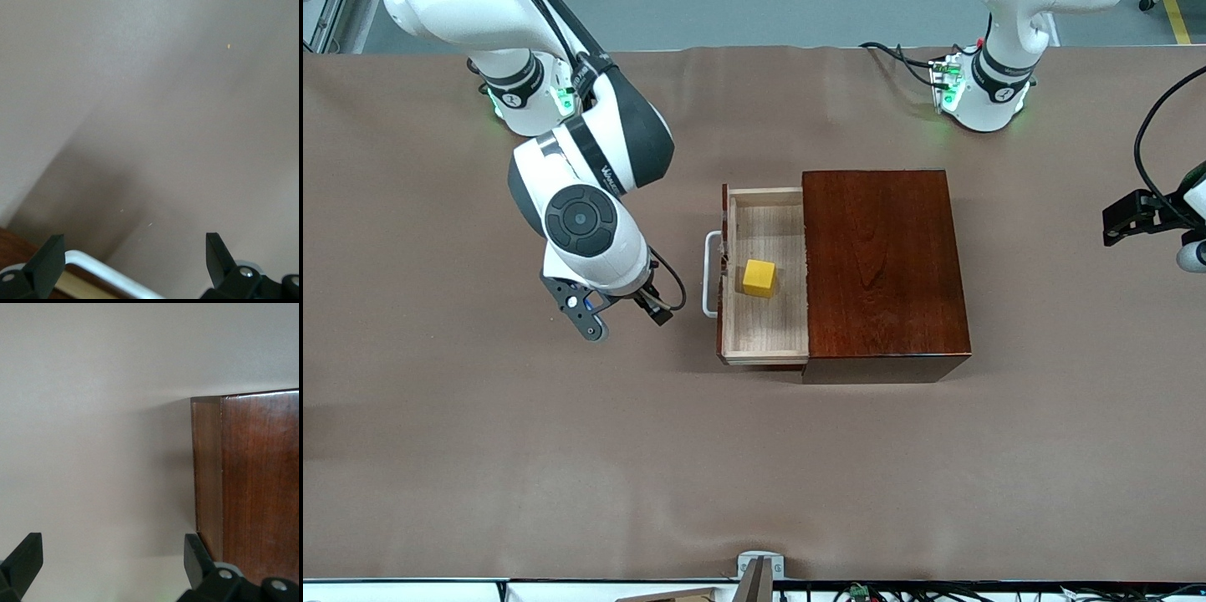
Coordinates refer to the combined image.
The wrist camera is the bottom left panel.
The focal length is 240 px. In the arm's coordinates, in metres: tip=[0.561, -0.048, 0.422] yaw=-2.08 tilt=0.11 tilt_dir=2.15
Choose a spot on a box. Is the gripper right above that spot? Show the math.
Box: pixel (270, 490)
Where the gripper would land: (133, 448)
Error right in the image ≈ 0.218 m
Error up in the image ≈ -0.036 m
Image right, in the arm's axes = (cos(yaw), sin(yaw)) = (cos(-2.08), sin(-2.08)) = (-0.487, -0.873)
Image up, in the arm's axes = (-sin(yaw), cos(yaw)) = (0.873, -0.487)
Move = error right × image right + error up × image up = 0.218 × (-0.487, -0.873) + (-0.036) × (0.873, -0.487) = (-0.138, -0.173) m
Goal = tip + move = (0.561, -0.048) + (-0.138, -0.173) = (0.423, -0.221) m
Distance to move = √((-0.138)² + (-0.173)²) = 0.221 m
Lined up (within 0.02 m)? 0.221 ≥ 0.02, so no
